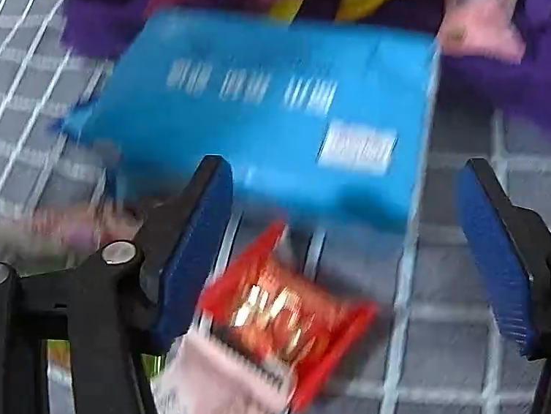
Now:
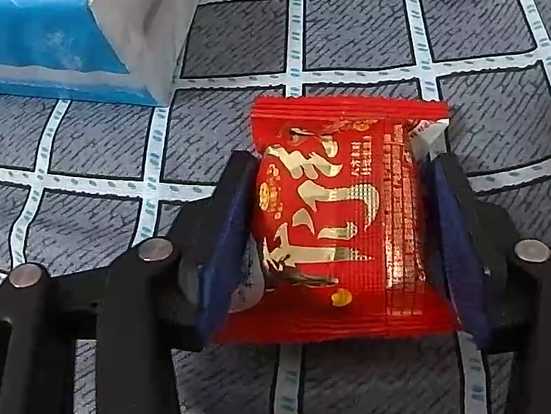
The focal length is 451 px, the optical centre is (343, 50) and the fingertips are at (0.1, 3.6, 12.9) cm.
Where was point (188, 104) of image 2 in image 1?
[427, 256]
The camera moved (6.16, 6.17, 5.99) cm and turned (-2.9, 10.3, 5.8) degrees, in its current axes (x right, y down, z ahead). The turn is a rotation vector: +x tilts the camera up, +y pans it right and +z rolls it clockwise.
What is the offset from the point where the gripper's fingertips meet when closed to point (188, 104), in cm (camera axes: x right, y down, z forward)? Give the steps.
Match in image 1: (427, 256)
Lens distortion: too large to triangulate
Estimated depth ≈ 13.7 cm
Right of the camera ≈ -5.0 cm
Down from the camera ≈ 1.8 cm
Offset = (right, down, depth) - fingertips = (-5.0, 1.8, 13.7) - (0.1, 3.6, 12.9) = (-5.1, -1.8, 0.8) cm
Would the fingertips close on that exact spot? no
